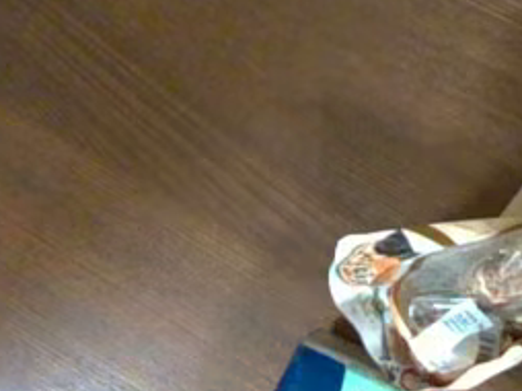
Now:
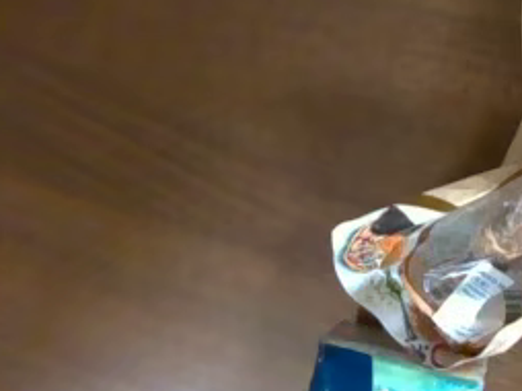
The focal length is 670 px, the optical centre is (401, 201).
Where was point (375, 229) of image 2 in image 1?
[378, 248]
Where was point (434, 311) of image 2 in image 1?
[412, 337]
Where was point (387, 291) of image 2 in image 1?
[371, 308]
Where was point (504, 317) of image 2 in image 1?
[475, 357]
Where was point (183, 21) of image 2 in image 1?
[231, 11]
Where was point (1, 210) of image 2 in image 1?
[4, 147]
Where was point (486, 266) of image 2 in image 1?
[470, 305]
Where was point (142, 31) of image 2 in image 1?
[189, 10]
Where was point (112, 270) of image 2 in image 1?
[101, 229]
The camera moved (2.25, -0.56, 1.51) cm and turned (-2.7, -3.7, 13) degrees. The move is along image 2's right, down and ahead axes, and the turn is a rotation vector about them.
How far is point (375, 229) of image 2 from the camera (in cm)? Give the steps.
Match in image 1: (378, 248)
Lens distortion: small
Corrected for the turn = (378, 248) rotated by (2.7, 3.7, -13) degrees = (429, 216)
Parallax in x = 429 - 375 = 54 px
Pixels from centre = 429 - 401 = 28 px
Depth = (focal length * move right - pixels from centre * move ahead) / parallax = (670 * 2.25 - 28 * 1.51) / 54 = (1507.5 - 42.28) / 54 = 1465.22 / 54 = 27.1 cm
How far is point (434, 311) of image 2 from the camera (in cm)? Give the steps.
Match in image 1: (412, 337)
Lens distortion: small
Corrected for the turn = (412, 337) rotated by (2.7, 3.7, -13) degrees = (481, 294)
Parallax in x = 481 - 434 = 47 px
Pixels from centre = 481 - 401 = 80 px
Depth = (focal length * move right - pixels from centre * move ahead) / parallax = (670 * 2.25 - 80 * 1.51) / 47 = (1507.5 - 120.8) / 47 = 1386.7 / 47 = 29.5 cm
